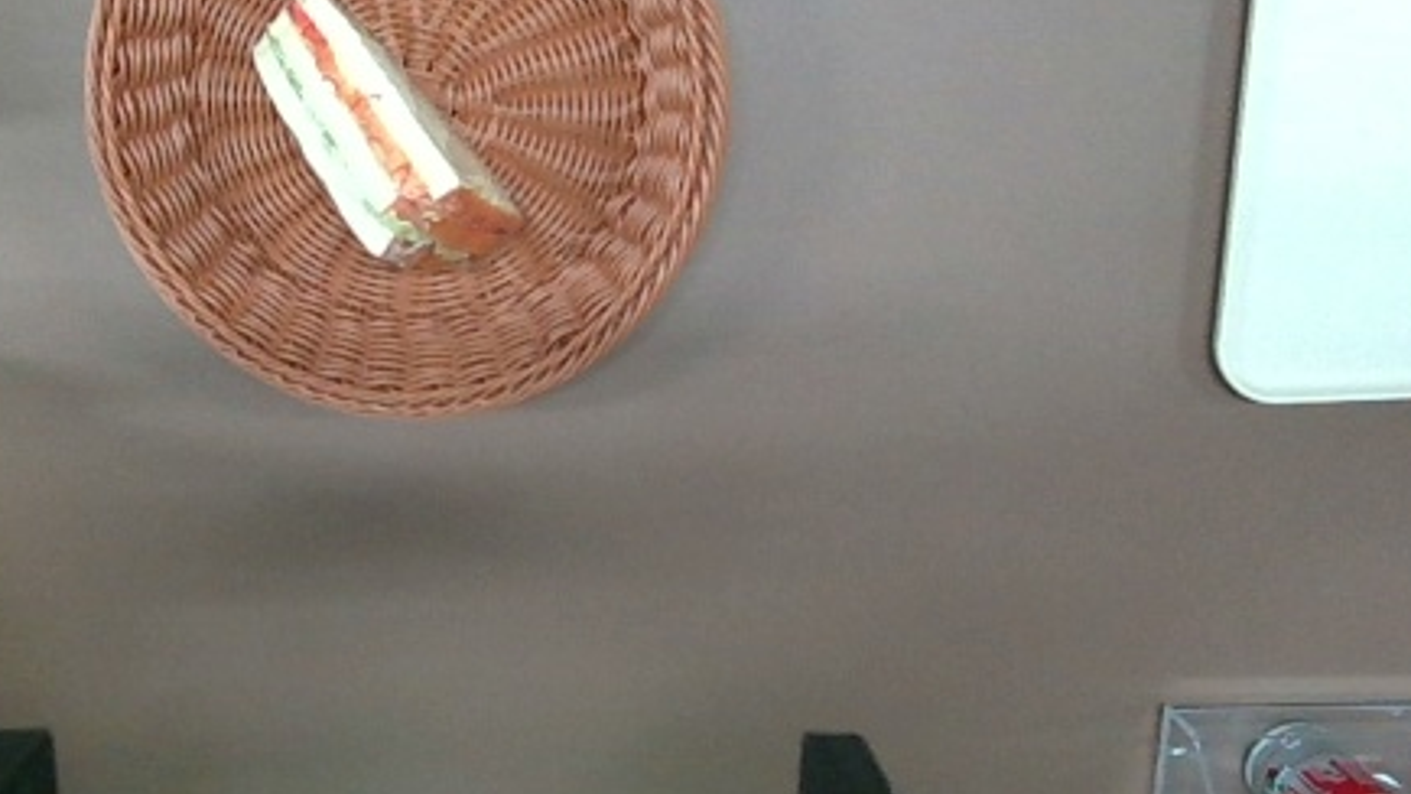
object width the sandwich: 5.5 centimetres
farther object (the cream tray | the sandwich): the cream tray
